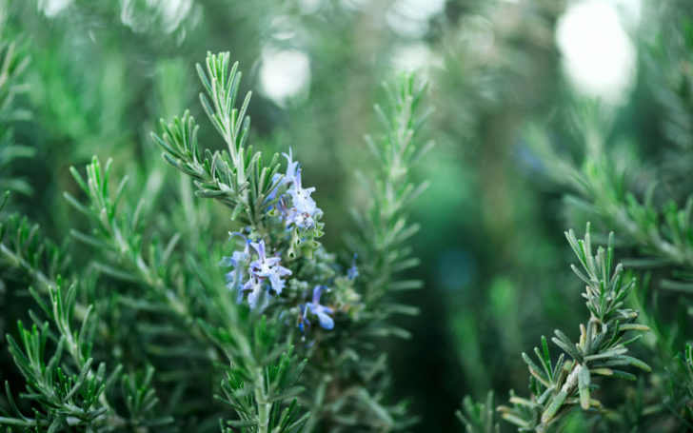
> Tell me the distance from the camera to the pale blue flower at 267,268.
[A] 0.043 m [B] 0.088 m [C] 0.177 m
[C] 0.177 m
